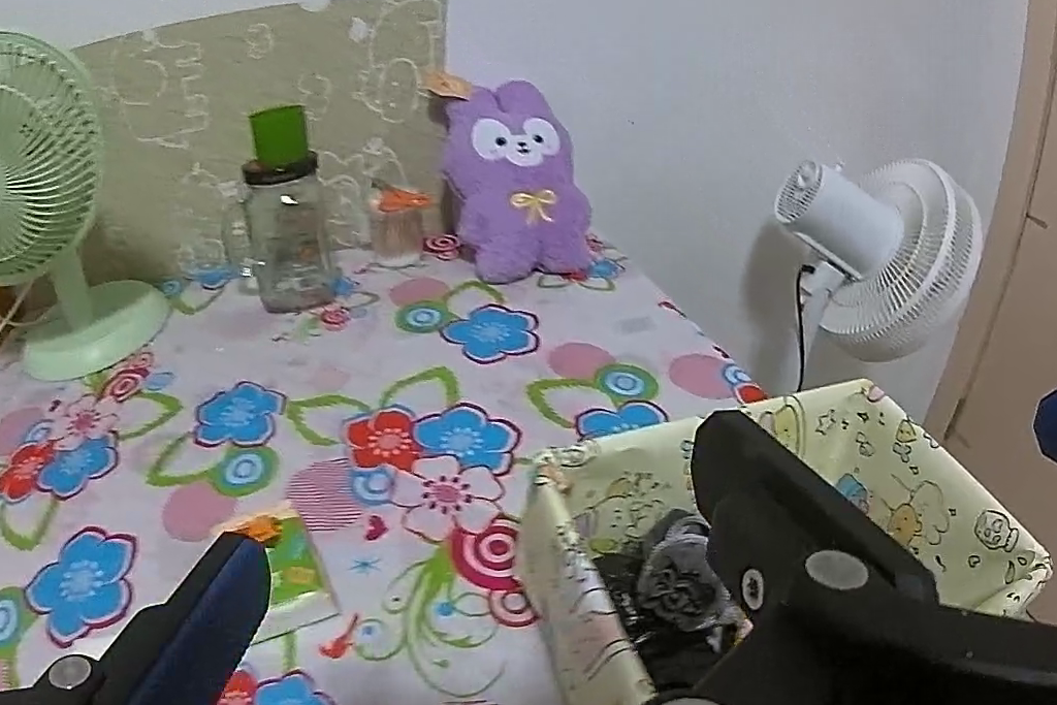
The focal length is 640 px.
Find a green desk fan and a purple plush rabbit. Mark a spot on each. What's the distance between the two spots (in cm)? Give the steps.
Green desk fan: pixel (20, 103), depth ≈ 32.5 cm
Purple plush rabbit: pixel (508, 159), depth ≈ 60.5 cm
Gap in the image plane ≈ 35.1 cm
Depth gap = 60.5 − 32.5 = 28.0 cm
Straight-line distance = √(gap in the image plane² + depth gap²) = √(35.1² + 28.0²) = 44.9 cm
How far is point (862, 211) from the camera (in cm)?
69.8
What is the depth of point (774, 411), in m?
0.30
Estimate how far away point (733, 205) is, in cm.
84.9
